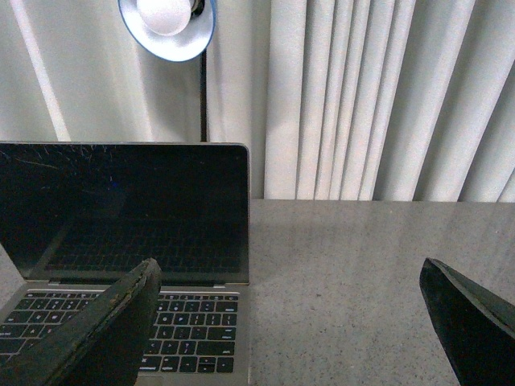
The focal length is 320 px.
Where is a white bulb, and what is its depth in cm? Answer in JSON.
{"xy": [165, 12], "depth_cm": 35.1}
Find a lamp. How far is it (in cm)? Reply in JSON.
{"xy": [166, 28], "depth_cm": 35.9}
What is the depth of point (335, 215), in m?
0.591
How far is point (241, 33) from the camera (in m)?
0.482
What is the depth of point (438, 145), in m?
0.606
